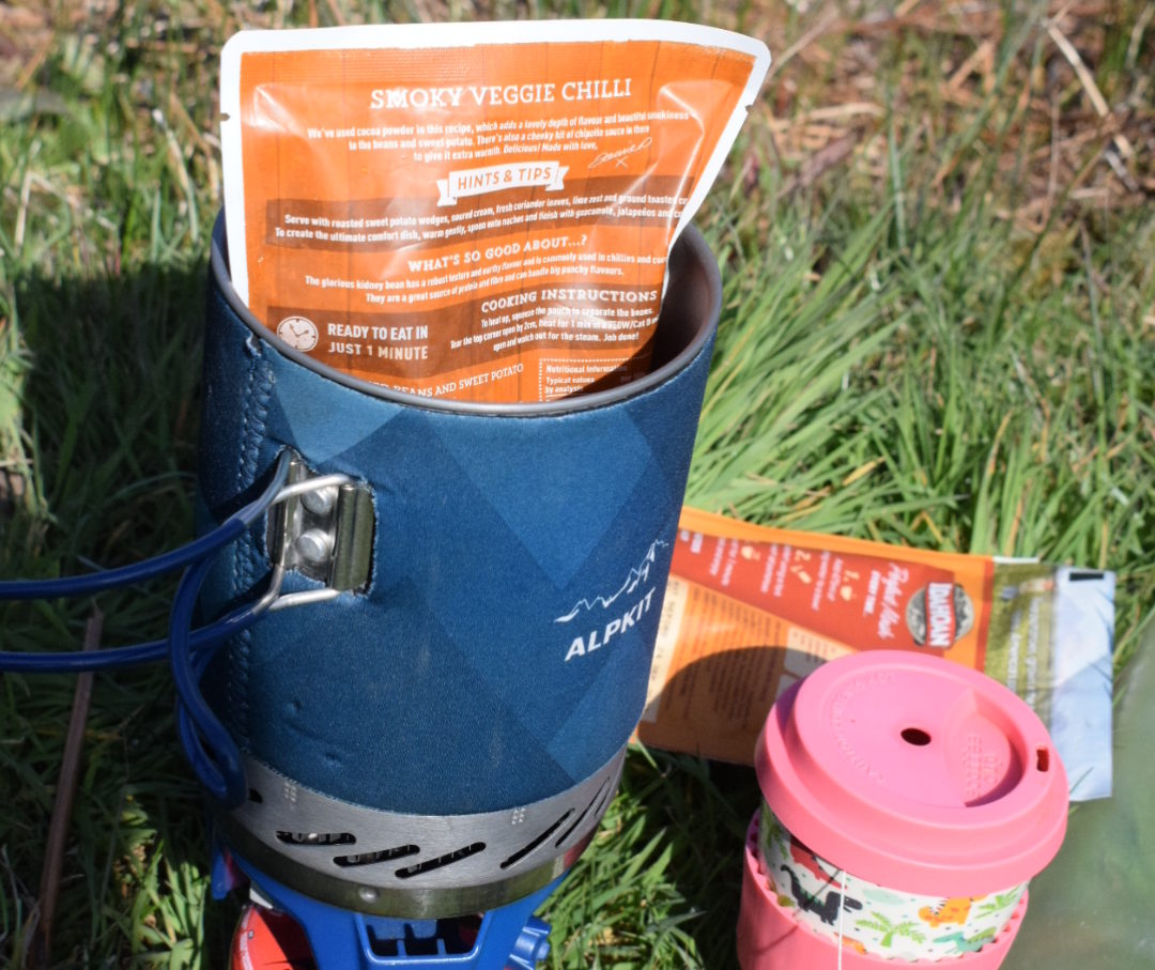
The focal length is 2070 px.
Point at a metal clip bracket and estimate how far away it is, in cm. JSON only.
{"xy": [321, 530], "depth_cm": 49.3}
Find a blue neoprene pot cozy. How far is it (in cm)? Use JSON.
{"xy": [449, 574], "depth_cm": 49.2}
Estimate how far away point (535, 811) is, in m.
0.546
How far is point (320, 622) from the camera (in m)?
0.501
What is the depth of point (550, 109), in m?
0.505
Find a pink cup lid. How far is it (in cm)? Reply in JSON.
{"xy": [913, 775], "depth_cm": 56.2}
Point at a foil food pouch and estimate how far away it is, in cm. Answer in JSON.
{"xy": [475, 191], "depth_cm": 50.6}
